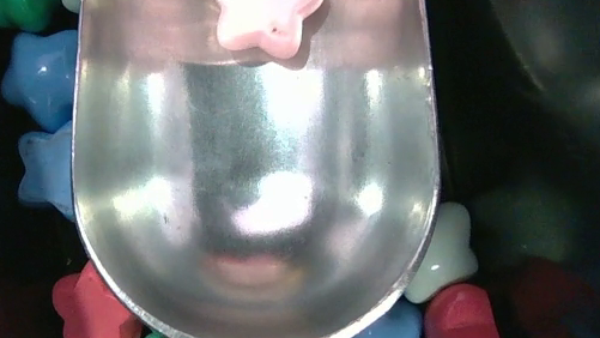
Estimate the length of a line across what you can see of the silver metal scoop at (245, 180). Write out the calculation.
Real size: about 5.8 cm
Endpoints: (73, 180), (438, 180)
Size in pixels = 438 - 73 = 365 px
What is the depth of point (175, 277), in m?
0.083
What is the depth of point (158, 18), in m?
0.094
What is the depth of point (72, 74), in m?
0.104
